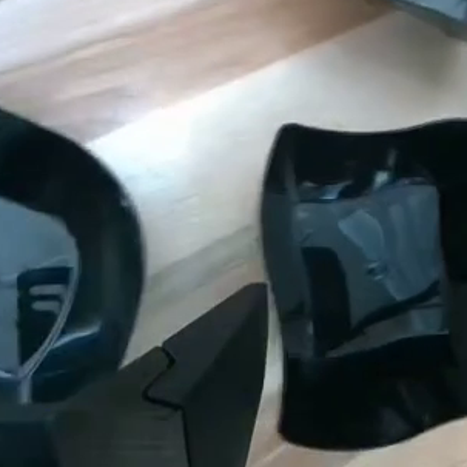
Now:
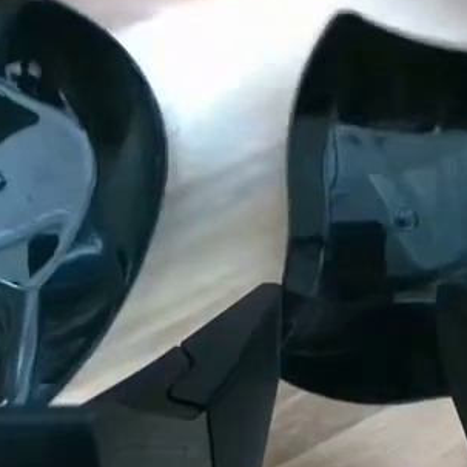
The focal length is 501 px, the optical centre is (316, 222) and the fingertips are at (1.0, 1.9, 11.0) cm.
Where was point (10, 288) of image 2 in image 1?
[3, 380]
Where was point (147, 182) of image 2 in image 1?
[128, 268]
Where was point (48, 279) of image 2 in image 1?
[39, 366]
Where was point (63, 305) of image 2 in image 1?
[58, 392]
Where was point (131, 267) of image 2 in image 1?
[121, 346]
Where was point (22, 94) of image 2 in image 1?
[10, 200]
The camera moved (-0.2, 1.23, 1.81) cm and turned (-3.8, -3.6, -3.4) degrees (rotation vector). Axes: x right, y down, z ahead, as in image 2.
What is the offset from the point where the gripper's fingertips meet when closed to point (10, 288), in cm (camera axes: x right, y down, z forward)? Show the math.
In image 1: (3, 380)
Lens distortion: small
With the camera's turn undone = (3, 380) rotated by (3.8, 3.6, 3.4) degrees = (43, 322)
Disparity in y = 322 − 288 = 34 px
Pixels from centre = 322 − 222 = 100 px
Depth = (focal length × move down − pixels from centre × move ahead) / disparity = (501 × 1.23 − 100 × 1.81) / 34 = (616.23 − 181) / 34 = 435.23 / 34 = 12.8 cm
Right of the camera = (x − centre x) × depth / focal length = (10 − 316) × 12.8 / 501 = -7.8 cm
Down from the camera = (y − centre y) × depth / focal length = (288 − 222) × 12.8 / 501 = 1.7 cm
Offset = (right, down, depth) − fingertips = (-7.8, 1.7, 12.8) − (1.0, 1.9, 11.0) = (-8.8, -0.2, 1.8) cm
Is that point where the fingertips would close? no
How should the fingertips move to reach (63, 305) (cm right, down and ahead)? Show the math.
In image 1: (58, 392)
Lens distortion: small
With the camera's turn undone = (58, 392) rotated by (3.8, 3.6, 3.4) degrees = (93, 337)
Disparity in y = 337 − 305 = 32 px
Pixels from centre = 337 − 222 = 115 px
Depth = (focal length × move down − pixels from centre × move ahead) / disparity = (501 × 1.23 − 115 × 1.81) / 32 = (616.23 − 208.15) / 32 = 408.08 / 32 = 12.8 cm
Right of the camera = (x − centre x) × depth / focal length = (63 − 316) × 12.8 / 501 = -6.5 cm
Down from the camera = (y − centre y) × depth / focal length = (305 − 222) × 12.8 / 501 = 2.1 cm
Offset = (right, down, depth) − fingertips = (-6.5, 2.1, 12.8) − (1.0, 1.9, 11.0) = (-7.5, 0.2, 1.8) cm
Is that point where the fingertips would close? no
